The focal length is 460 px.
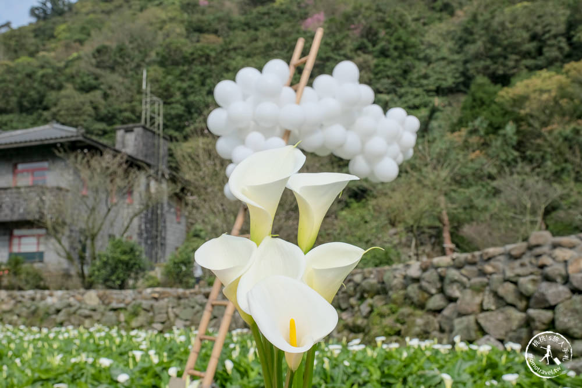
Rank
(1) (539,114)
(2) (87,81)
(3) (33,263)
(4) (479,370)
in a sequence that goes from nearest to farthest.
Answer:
1. (4) (479,370)
2. (3) (33,263)
3. (1) (539,114)
4. (2) (87,81)

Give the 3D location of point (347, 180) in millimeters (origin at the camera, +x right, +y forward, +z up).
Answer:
(108, 876, 27)

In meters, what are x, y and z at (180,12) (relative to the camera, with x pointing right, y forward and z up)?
(-6.72, 28.05, 11.06)

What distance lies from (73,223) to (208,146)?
3468 millimetres

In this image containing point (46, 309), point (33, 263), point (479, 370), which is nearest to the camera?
point (479, 370)

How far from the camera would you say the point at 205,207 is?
32.3 feet

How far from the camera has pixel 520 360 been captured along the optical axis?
93.7 inches

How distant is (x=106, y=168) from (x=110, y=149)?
2.26 ft

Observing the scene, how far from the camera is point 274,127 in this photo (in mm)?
3023

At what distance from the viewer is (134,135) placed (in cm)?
1486

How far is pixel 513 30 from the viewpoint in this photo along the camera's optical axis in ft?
54.8

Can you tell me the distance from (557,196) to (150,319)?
9.25 meters

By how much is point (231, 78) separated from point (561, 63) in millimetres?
11659

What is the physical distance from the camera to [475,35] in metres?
17.7

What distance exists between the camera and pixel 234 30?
75.2ft

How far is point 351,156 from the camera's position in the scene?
10.5ft

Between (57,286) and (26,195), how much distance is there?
2.29 metres

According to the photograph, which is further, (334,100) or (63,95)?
(63,95)

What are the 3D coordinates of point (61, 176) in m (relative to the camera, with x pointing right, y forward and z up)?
(-5.89, 11.82, 0.45)

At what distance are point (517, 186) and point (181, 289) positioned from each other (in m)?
8.18

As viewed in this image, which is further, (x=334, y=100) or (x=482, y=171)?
(x=482, y=171)

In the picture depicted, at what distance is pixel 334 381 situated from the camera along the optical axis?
6.94 feet

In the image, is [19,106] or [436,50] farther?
[19,106]
